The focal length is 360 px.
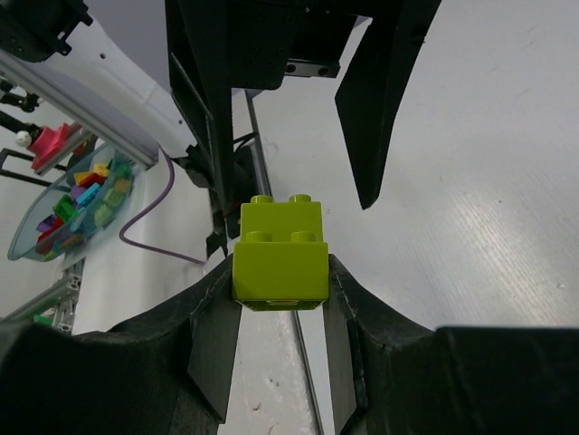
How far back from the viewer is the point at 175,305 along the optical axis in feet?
0.287

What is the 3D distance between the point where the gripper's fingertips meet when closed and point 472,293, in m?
0.297

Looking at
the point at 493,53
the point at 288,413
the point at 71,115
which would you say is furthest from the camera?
the point at 71,115

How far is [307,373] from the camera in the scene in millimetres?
423

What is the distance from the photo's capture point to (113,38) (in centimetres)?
62.7

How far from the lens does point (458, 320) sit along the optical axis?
365mm

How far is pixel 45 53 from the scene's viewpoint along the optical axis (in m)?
0.383

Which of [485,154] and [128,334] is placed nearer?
[128,334]

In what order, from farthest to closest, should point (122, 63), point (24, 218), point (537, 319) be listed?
point (24, 218) > point (122, 63) > point (537, 319)

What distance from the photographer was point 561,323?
0.319 m

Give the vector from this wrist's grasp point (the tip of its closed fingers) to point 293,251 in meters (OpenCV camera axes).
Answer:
(0.004, -0.006, -0.029)

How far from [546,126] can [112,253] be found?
32.66 inches

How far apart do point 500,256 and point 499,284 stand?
0.030 m

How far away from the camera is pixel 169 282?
0.642 m

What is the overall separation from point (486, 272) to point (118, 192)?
30.82 inches

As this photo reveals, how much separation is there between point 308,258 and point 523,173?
0.383 metres

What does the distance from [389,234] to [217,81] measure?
356 mm

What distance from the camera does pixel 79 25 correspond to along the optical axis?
0.393m

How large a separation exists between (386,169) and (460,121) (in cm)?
11.5

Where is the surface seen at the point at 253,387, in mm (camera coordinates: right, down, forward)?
(-54, 218, 449)

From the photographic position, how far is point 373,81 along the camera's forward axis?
16.7 cm

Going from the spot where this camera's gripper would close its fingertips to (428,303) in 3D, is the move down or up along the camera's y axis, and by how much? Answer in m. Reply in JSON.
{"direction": "down", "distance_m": 0.077}

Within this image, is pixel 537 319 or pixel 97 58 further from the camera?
pixel 97 58

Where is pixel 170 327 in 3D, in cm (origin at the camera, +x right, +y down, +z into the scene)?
(-2.5, 2.3, 7.1)

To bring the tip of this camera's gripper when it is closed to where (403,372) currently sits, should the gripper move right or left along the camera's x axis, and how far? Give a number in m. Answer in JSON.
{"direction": "right", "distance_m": 0.019}

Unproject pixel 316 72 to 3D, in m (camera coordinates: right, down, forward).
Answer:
(0.011, -0.083, 0.206)

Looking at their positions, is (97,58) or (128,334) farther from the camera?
(97,58)
